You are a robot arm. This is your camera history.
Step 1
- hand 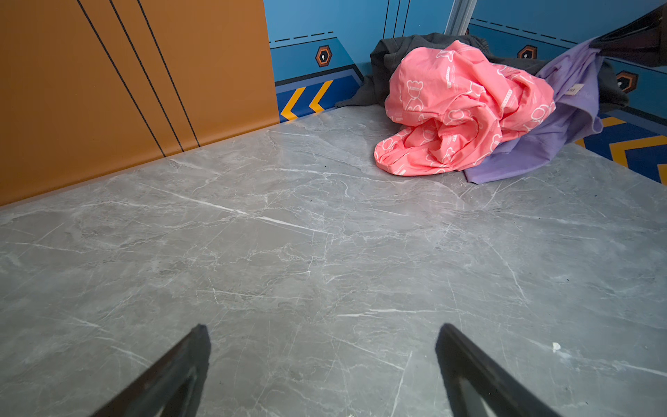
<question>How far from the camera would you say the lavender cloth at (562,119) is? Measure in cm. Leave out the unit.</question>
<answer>39.8</answer>
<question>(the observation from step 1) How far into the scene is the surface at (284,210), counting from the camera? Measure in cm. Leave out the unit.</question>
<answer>39.5</answer>
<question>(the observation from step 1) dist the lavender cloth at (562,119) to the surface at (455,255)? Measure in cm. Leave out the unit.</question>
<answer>30.4</answer>
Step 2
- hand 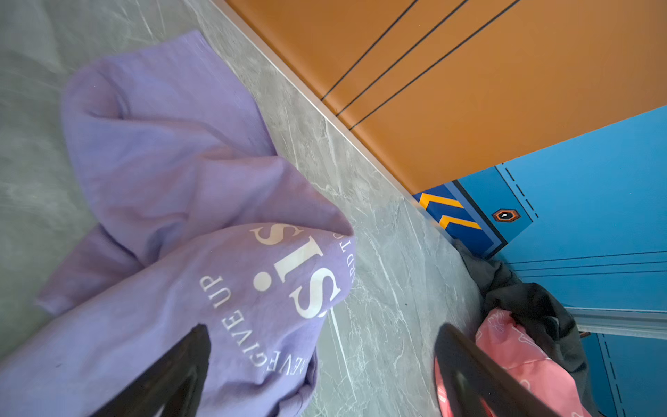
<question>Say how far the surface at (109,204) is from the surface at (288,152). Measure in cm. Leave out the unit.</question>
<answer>19.3</answer>
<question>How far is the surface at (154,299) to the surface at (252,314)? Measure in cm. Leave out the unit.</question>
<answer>5.8</answer>
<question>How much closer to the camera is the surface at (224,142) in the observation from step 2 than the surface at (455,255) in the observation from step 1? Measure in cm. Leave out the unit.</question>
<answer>7.7</answer>
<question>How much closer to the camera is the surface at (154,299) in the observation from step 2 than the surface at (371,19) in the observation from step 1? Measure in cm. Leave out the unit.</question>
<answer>44.3</answer>
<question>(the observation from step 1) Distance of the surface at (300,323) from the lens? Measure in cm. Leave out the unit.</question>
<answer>28.1</answer>
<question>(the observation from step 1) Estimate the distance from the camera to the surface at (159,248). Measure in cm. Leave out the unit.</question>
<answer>34.5</answer>
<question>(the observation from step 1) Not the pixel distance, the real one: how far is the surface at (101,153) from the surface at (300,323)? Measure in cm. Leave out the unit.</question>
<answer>49.6</answer>
